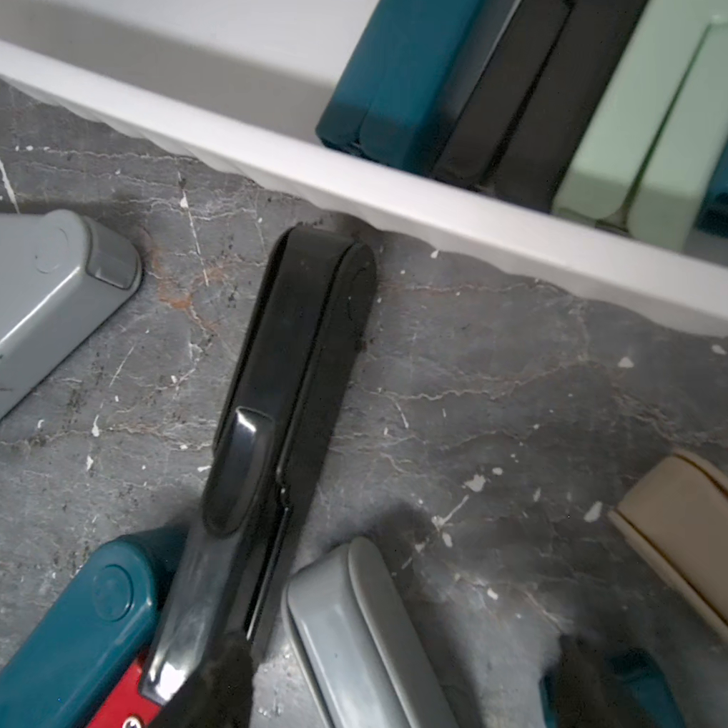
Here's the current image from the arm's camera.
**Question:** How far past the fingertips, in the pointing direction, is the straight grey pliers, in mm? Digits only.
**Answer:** 23

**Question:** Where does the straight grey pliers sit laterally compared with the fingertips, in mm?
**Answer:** 13 left

